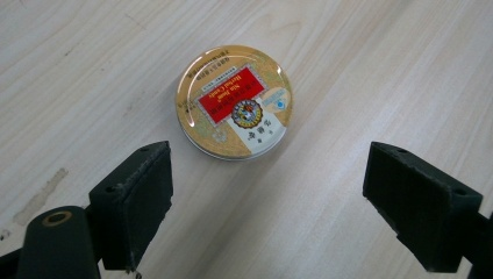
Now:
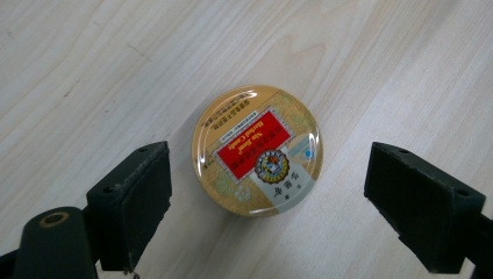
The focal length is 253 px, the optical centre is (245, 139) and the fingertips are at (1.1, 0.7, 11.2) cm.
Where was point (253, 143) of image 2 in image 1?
[231, 93]
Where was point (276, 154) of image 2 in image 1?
[251, 103]
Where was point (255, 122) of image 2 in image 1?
[233, 76]
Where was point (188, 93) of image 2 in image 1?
[177, 57]
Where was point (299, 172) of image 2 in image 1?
[271, 120]
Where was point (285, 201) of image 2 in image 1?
[258, 144]
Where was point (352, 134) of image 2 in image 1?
[324, 99]
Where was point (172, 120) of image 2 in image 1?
[162, 79]
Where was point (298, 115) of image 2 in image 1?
[272, 72]
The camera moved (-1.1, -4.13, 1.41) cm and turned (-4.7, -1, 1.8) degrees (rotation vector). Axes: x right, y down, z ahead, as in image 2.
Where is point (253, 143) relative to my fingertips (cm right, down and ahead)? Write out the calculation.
Match in image 1: (231, 93)
Lens distortion: small
With the camera's turn undone = (231, 93) rotated by (4.7, 1, -1.8) degrees = (233, 72)
Disparity in y = 72 − 143 = -71 px
Pixels from centre = 72 − 139 = -67 px
Depth = (focal length × move down − pixels from centre × move ahead) ÷ disparity = (253 × (-4.13) − (-67) × 1.41) ÷ (-71) = (-1044.89 − (-94.47)) ÷ (-71) = -950.42 ÷ (-71) = 13.4 cm
Right of the camera = (x − centre x) × depth ÷ focal length = (253 − 245) × 13.4 ÷ 253 = 0.4 cm
Down from the camera = (y − centre y) × depth ÷ focal length = (143 − 139) × 13.4 ÷ 253 = 0.2 cm
Offset = (right, down, depth) − fingertips = (0.4, 0.2, 13.4) − (1.1, 0.7, 11.2) = (-0.7, -0.5, 2.2) cm
Between the fingers? no
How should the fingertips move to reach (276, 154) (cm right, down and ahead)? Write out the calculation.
Match in image 1: (251, 103)
Lens distortion: small
With the camera's turn undone = (251, 103) rotated by (4.7, 1, -1.8) degrees = (254, 81)
Disparity in y = 81 − 154 = -73 px
Pixels from centre = 81 − 139 = -58 px
Depth = (focal length × move down − pixels from centre × move ahead) ÷ disparity = (253 × (-4.13) − (-58) × 1.41) ÷ (-73) = (-1044.89 − (-81.78)) ÷ (-73) = -963.11 ÷ (-73) = 13.2 cm
Right of the camera = (x − centre x) × depth ÷ focal length = (276 − 245) × 13.2 ÷ 253 = 1.6 cm
Down from the camera = (y − centre y) × depth ÷ focal length = (154 − 139) × 13.2 ÷ 253 = 0.8 cm
Offset = (right, down, depth) − fingertips = (1.6, 0.8, 13.2) − (1.1, 0.7, 11.2) = (0.5, 0.1, 2.0) cm
Between the fingers? no
